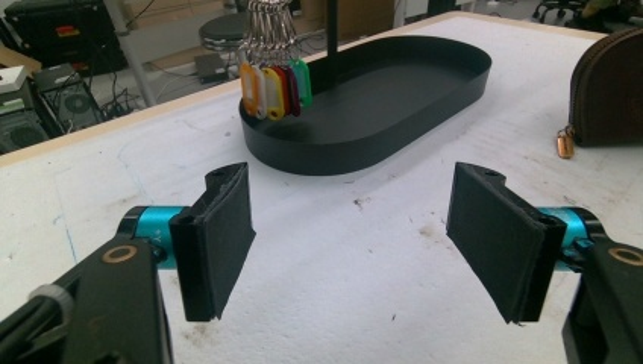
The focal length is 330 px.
Determine the distance from the surface at (254,132) to the pouch at (610,91).
About 11 inches
does the camera sit more than 4 inches from the pouch at (610,91)
Yes
what depth is the surface at (65,232) at
About 9 inches
Along the viewing direction, how far away is the surface at (100,85)?
About 83 inches
Compute the depth of the surface at (369,234) in camera coordinates.
About 8 inches
How far does the camera sit from the surface at (417,114)?
About 11 inches
